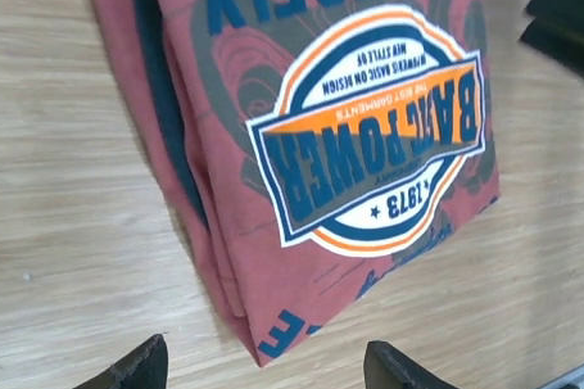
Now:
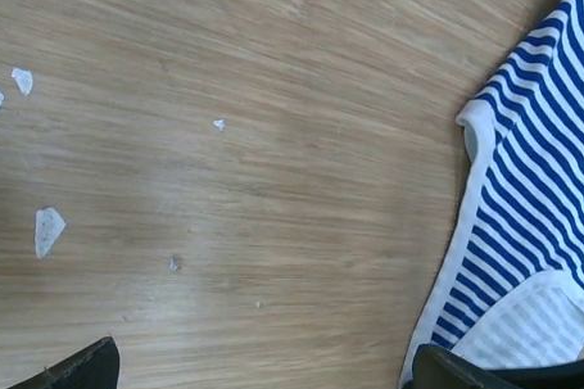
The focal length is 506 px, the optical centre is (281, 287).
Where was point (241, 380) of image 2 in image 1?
[35, 353]
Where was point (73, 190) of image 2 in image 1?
out of view
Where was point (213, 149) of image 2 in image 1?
out of view
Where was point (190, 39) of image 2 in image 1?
out of view
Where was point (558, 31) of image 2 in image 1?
out of view
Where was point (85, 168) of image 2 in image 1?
out of view
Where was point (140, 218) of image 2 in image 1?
out of view
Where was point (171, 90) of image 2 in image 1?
out of view
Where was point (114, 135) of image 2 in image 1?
out of view
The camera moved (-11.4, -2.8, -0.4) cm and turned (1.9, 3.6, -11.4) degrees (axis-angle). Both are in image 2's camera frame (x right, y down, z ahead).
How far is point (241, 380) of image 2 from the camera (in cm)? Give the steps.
Same point in image 1: (35, 353)
Lens distortion: small
With the camera's turn undone = (35, 353) rotated by (-1.9, -3.6, 11.4) degrees = (-17, 317)
Disparity in x = -17 - 241 = -258 px
Pixels from centre = -17 - 281 = -298 px
Depth = (focal length * move right - pixels from centre * move ahead) / disparity = (506 * (-11.4) - (-298) * (-0.4)) / (-258) = (-5768.4 - 119.2) / (-258) = -5887.6 / (-258) = 22.8 cm
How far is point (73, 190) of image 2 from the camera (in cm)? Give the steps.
Same point in image 1: out of view, so can't triangulate
Estimated depth: about 16.3 cm
